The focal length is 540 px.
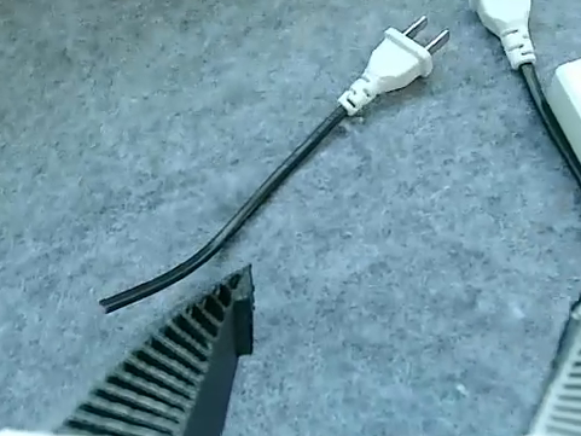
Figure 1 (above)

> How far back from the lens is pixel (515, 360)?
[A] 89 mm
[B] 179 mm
B
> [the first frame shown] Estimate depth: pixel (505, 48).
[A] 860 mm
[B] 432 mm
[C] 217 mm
C
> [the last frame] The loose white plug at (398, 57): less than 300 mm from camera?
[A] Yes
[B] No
A
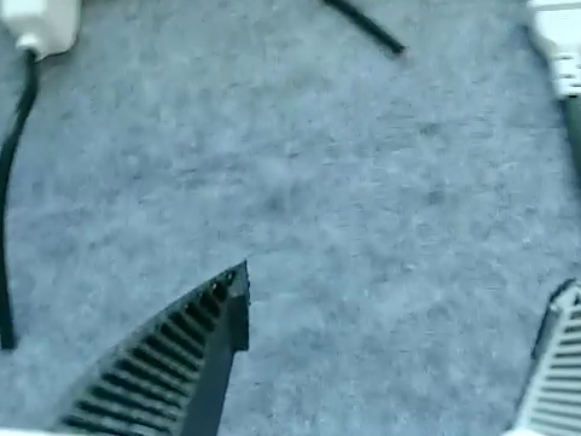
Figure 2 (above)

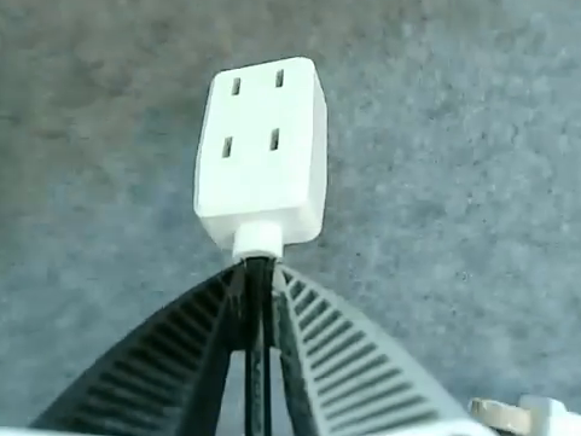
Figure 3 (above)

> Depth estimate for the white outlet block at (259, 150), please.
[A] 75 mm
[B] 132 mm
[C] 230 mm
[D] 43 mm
B
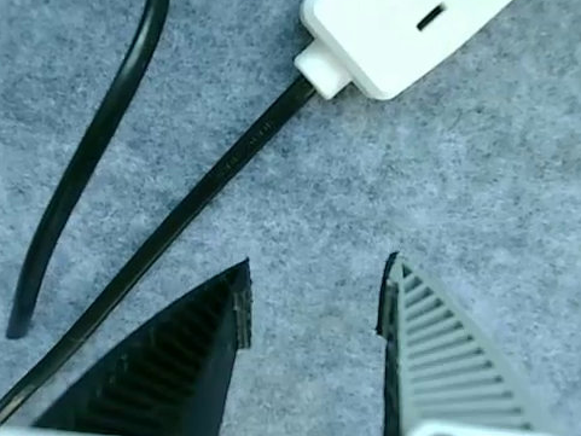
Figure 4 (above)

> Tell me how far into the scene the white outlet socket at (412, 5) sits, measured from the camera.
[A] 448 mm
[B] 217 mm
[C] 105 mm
C
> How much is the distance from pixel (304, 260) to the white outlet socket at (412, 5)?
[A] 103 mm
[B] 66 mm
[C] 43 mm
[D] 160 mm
B
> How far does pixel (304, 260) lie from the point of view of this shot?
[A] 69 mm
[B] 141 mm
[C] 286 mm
B
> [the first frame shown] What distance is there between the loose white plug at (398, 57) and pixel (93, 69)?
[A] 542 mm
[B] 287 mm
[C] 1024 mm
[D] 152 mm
D
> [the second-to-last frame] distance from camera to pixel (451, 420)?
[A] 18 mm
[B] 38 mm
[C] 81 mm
C
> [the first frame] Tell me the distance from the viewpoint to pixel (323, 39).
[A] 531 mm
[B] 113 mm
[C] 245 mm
C
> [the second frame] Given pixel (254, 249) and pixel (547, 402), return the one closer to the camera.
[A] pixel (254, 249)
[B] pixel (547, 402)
B
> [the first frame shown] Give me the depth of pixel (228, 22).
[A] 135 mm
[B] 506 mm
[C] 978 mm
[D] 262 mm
D
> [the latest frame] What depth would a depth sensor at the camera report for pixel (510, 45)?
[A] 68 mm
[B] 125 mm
B
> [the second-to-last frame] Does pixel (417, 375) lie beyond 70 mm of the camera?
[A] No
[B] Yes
B
